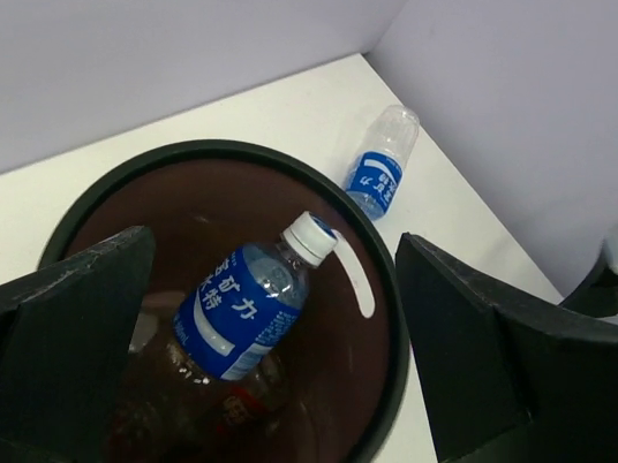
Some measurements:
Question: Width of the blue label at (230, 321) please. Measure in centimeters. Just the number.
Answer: 6.3

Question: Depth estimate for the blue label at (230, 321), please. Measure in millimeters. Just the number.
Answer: 270

